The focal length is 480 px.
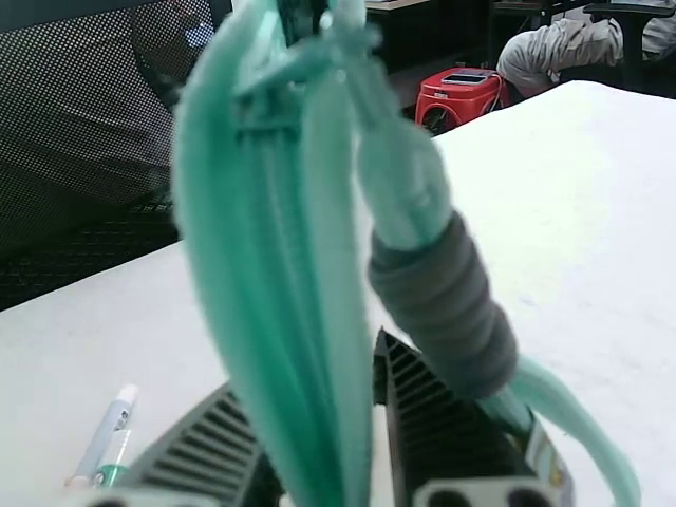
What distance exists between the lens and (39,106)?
0.59 metres

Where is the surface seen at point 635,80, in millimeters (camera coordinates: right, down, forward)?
(975, -569, 1572)

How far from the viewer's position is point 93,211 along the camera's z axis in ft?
2.29

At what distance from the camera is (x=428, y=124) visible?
7.099ft

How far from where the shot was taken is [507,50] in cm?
186.5

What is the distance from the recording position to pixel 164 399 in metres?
0.29

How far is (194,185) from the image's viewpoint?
0.08 m

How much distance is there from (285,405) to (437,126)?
2.18m

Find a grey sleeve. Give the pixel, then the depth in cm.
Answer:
(444,301), 8.3 cm

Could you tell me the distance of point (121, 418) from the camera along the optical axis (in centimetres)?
27.4

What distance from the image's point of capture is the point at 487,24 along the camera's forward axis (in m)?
2.36

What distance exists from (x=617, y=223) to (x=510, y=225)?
0.257 feet

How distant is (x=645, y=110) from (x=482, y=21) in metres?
2.20

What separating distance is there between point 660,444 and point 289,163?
243 millimetres

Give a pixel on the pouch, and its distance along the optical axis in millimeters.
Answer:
(286, 265), 82 millimeters

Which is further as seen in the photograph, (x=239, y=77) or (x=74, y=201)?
(x=74, y=201)

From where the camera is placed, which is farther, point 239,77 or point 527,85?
point 527,85

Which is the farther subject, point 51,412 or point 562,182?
point 562,182

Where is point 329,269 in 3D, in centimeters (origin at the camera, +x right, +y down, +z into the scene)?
(-0.2, 0.3, 8.3)
